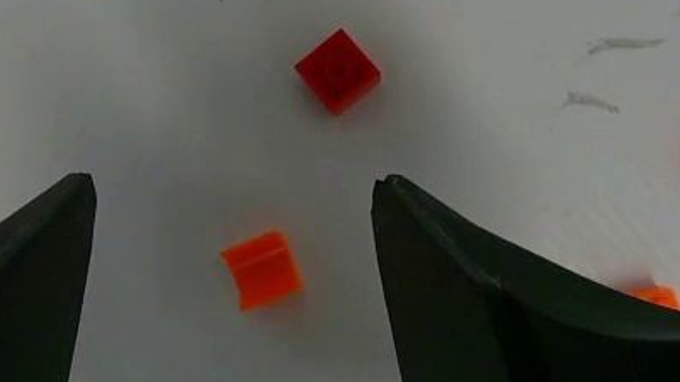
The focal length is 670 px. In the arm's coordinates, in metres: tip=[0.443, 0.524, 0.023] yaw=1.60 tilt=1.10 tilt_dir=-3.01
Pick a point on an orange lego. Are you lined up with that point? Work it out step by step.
Orange lego: pixel (260, 264)
Spot straight below the gripper: (256, 202)
Offset right in the image ≈ 0.002 m
Offset up in the image ≈ -0.016 m
Image right, in the arm's axes = (cos(yaw), sin(yaw)) = (cos(1.60), sin(1.60)) = (-0.029, 1.000)
Image up, in the arm's axes = (-sin(yaw), cos(yaw)) = (-1.000, -0.029)
Move = offset right · image right + offset up · image up = 0.002 · (-0.029, 1.000) + (-0.016) · (-1.000, -0.029) = (0.016, 0.002) m
New position = tip + move = (0.443, 0.524) + (0.016, 0.002) = (0.459, 0.526) m
Length of the move = √(0.016² + 0.002²) = 0.016 m
Lined up (within 0.02 m)? 0.016 < 0.02, so yes
